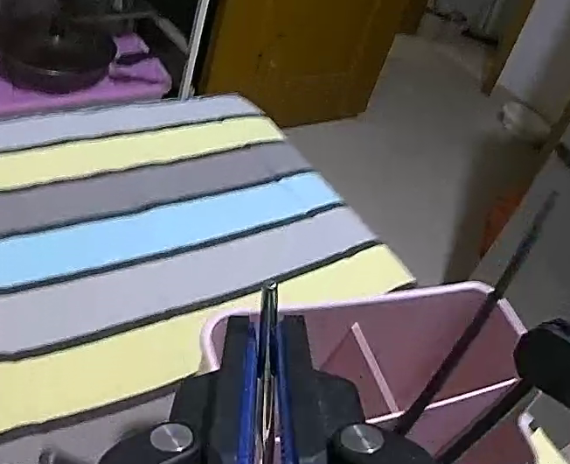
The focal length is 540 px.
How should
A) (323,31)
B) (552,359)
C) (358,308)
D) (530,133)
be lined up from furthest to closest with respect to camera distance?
(530,133) → (323,31) → (358,308) → (552,359)

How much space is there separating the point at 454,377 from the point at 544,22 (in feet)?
9.342

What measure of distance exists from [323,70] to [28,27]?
40.02 inches

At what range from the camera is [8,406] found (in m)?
0.268

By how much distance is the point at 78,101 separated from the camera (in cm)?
113.8

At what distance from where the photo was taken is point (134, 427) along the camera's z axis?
289 mm

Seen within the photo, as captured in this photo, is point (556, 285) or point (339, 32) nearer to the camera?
point (556, 285)

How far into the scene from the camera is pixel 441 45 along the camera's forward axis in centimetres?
321.6

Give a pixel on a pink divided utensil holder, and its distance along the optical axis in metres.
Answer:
(417, 351), 0.255 metres

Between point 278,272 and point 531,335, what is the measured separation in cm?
27.5

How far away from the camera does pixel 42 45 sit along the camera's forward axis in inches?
44.45

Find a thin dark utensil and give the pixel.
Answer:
[268,325]

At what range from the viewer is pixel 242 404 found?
0.089 meters

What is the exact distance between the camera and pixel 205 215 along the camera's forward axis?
43.6cm

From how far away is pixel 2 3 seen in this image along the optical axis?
116.7 cm

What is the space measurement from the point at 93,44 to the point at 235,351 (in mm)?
1281

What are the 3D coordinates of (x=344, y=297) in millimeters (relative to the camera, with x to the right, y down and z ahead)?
(46, 50, 411)

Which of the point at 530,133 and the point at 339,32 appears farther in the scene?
the point at 530,133

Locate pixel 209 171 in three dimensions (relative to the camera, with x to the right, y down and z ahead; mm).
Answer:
(-68, -54, 479)
